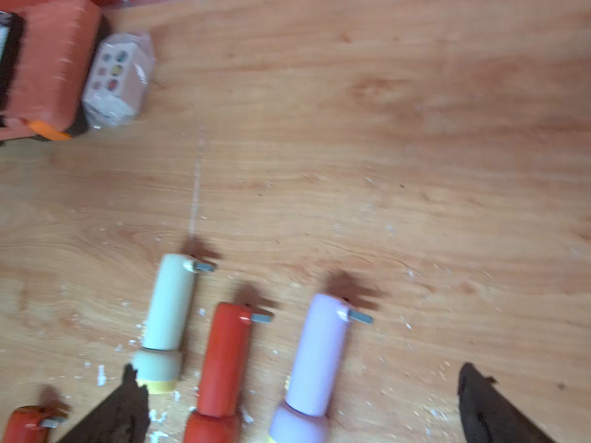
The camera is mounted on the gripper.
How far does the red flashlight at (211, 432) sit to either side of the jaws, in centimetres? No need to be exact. Around 8 cm to the left.
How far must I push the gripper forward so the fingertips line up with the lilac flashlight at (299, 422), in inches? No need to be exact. Around 4 in to go.
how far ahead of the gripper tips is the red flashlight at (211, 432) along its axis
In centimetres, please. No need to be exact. 11 cm ahead.
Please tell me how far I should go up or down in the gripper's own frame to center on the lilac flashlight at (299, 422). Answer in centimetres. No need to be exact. It's 17 cm down in the gripper's frame.
